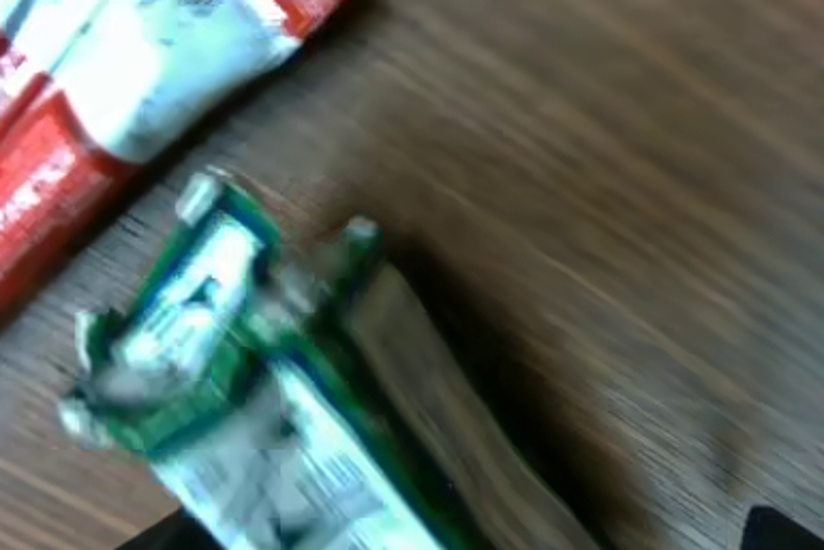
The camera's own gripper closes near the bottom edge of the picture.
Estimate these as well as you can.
fingers -> the red sachet @ [37, 95]: lateral, vertical, depth?
Answer:
Left 5.0 cm, then up 5.8 cm, then forward 0.8 cm.
Which vertical way does the arm shift, in its camera's picture, to aim straight at the green-white packet @ [294, 435]?
Answer:
Up.
Need the left-right offset of the green-white packet @ [294, 435] wrt the fingertips.
Answer:
Left 1.8 cm.
